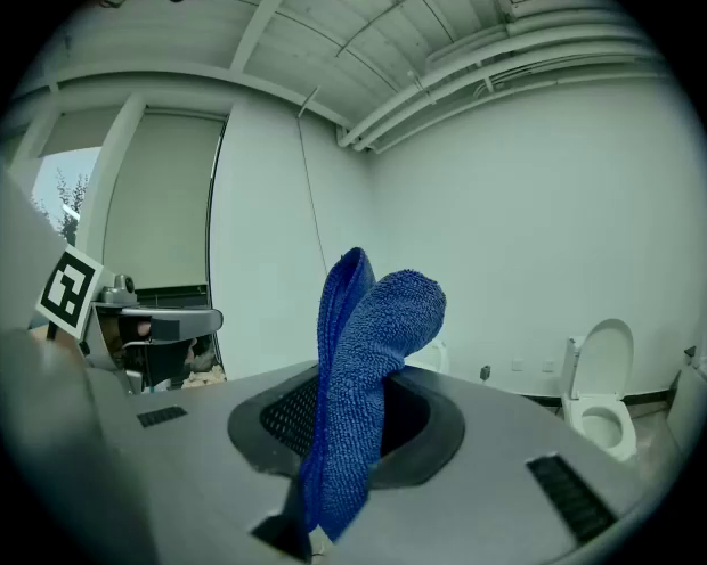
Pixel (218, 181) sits 85 cm from the camera.
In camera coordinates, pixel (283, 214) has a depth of 117 cm.
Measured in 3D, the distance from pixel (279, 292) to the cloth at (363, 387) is 117 cm.
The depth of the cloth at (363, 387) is 8 cm.
